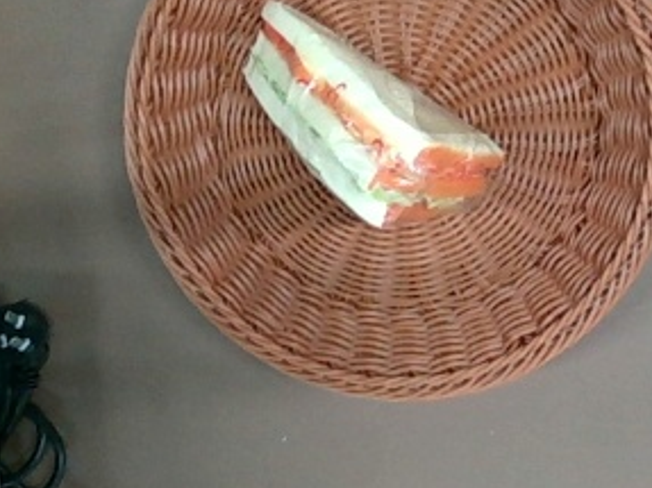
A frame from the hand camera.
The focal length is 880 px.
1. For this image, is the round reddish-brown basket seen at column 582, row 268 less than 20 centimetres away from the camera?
no
